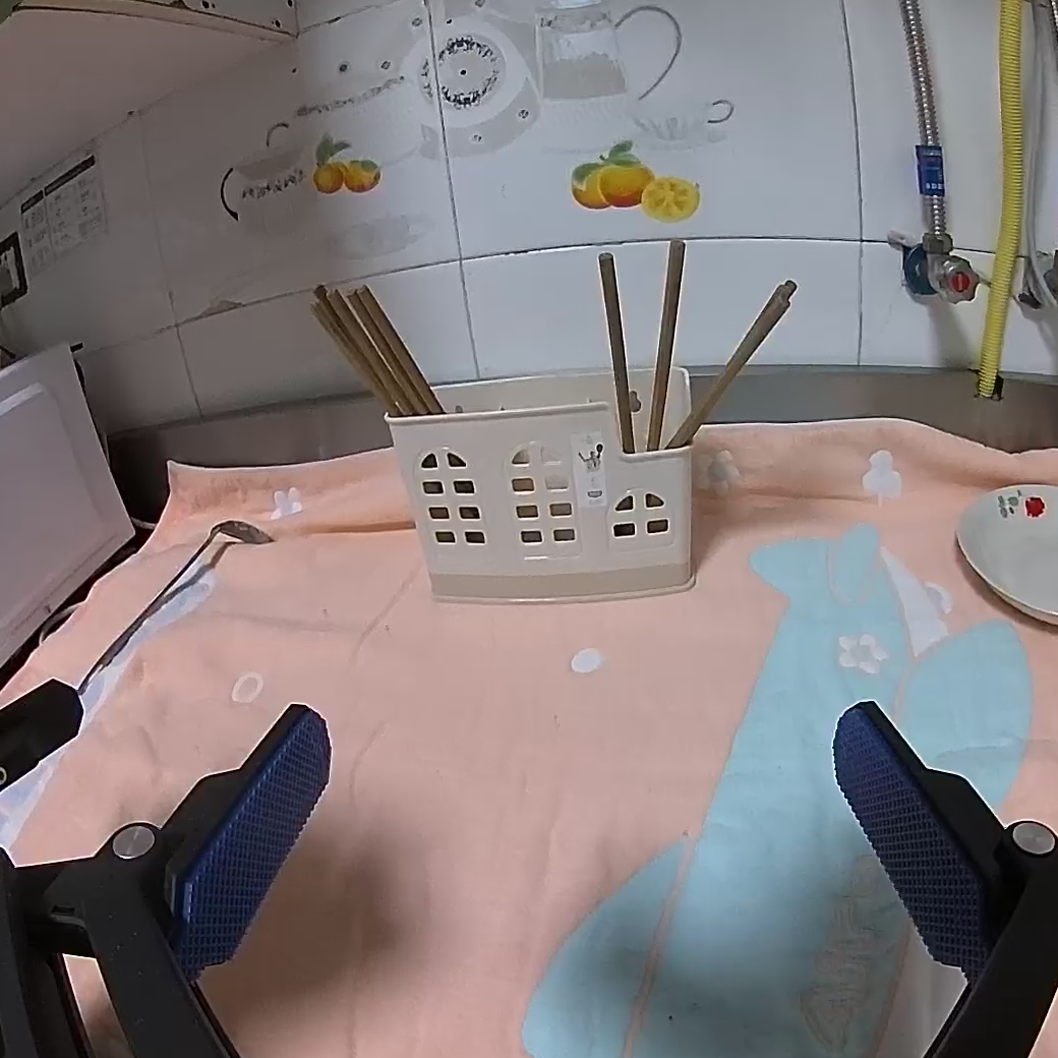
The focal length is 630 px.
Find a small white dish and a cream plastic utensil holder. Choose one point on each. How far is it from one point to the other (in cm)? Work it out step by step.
Small white dish: pixel (1056, 551), depth ≈ 38.9 cm
Cream plastic utensil holder: pixel (525, 496), depth ≈ 39.8 cm
Difference across the image ≈ 41.3 cm
Depth difference = 39.8 − 38.9 = 0.9 cm
Straight-line distance = √(difference across the image² + depth difference²) = √(41.3² + 0.9²) = 41.3 cm
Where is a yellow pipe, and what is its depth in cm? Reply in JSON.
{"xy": [988, 367], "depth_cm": 44.0}
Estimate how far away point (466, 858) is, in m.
0.266
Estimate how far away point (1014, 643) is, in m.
0.333
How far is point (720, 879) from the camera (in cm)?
24.4
